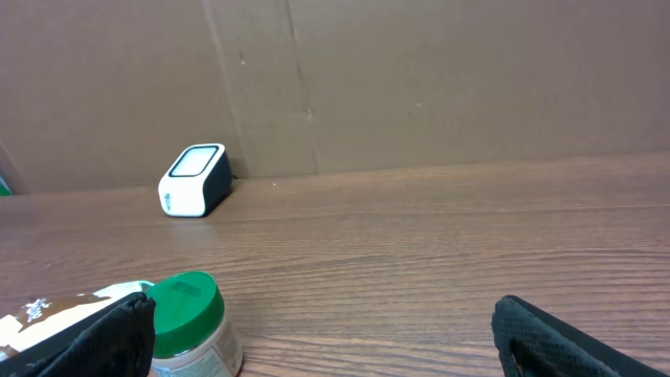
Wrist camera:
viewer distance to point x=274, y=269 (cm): 42
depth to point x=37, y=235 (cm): 60
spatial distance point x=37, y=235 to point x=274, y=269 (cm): 50
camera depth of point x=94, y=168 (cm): 77
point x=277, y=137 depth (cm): 65
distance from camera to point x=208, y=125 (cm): 66
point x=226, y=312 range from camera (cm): 28
